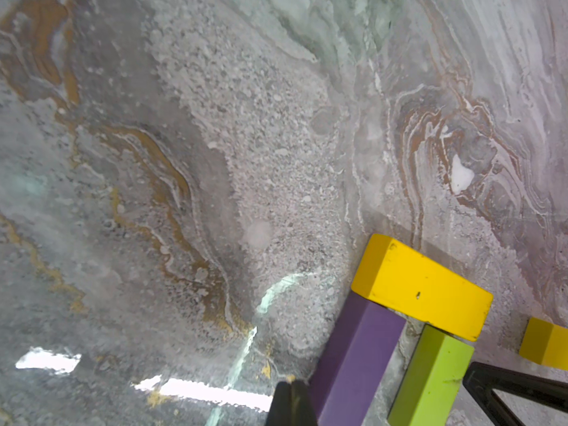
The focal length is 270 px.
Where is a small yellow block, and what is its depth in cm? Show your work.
Location: (551, 346)
Endpoints: (547, 365), (560, 326)
Size in the image = √((560 − 547)² + (365 − 326)²) = 41 px
Real size ≈ 2.9 cm
Distance from the camera = focal length × real size / size in the image = 270 × 2.9 / 41 = 19.1 cm
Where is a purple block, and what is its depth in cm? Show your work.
Location: (368, 328)
Endpoints: (323, 353), (381, 379)
Size in the image = √((381 − 323)² + (379 − 353)²) = 64 px
Real size ≈ 3.1 cm
Distance from the camera = focal length × real size / size in the image = 270 × 3.1 / 64 = 13.1 cm
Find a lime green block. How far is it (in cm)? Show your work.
Location: (435, 371)
Endpoints: (404, 377), (455, 398)
Size in the image = √((455 − 404)² + (398 − 377)²) = 55 px
Real size ≈ 3.3 cm
Distance from the camera = focal length × real size / size in the image = 270 × 3.3 / 55 = 16.2 cm
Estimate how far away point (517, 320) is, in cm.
20.5
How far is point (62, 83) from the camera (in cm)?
8.7
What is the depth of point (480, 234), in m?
0.175
